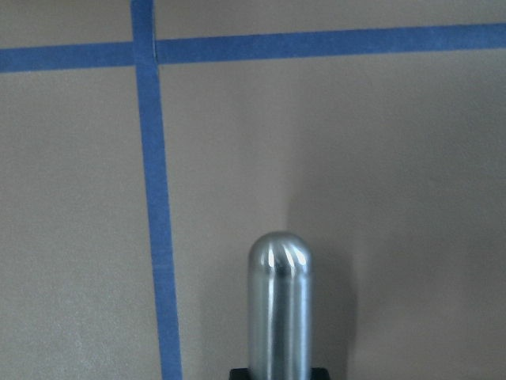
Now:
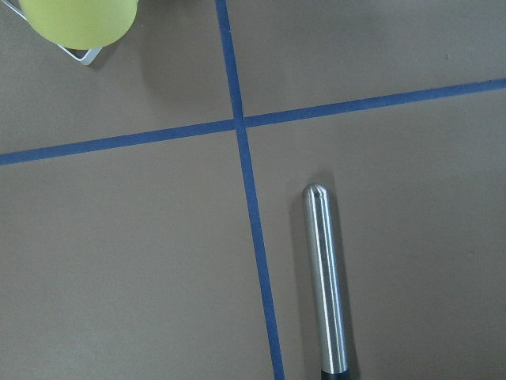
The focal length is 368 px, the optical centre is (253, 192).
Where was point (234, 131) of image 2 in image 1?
[132, 71]
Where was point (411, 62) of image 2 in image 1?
out of view
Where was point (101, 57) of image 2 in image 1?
out of view
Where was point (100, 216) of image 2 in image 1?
out of view
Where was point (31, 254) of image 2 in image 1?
out of view
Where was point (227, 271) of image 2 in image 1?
[101, 350]
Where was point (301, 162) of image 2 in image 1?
[272, 155]
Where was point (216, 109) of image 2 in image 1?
[96, 16]
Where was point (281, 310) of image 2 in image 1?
out of view
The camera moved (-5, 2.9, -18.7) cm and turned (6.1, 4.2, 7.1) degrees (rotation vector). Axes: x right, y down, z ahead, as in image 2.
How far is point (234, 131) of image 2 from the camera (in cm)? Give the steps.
Match in image 1: (132, 71)
Lens distortion: small
Without the rotation = (132, 71) rotated by (-6.1, -4.2, -7.1) degrees = (93, 128)
Parallax in x = 93 - 234 = -141 px
Pixels from centre = 93 - 253 = -160 px
Depth = (focal length × move right - pixels from centre × move ahead) / parallax = (368 × (-5) - (-160) × (-18.7)) / (-141) = (-1840 - 2992) / (-141) = -4832 / (-141) = 34.3 cm
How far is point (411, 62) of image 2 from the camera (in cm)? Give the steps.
Match in image 1: out of view, so can't triangulate
Estimated depth ≈ 34.8 cm
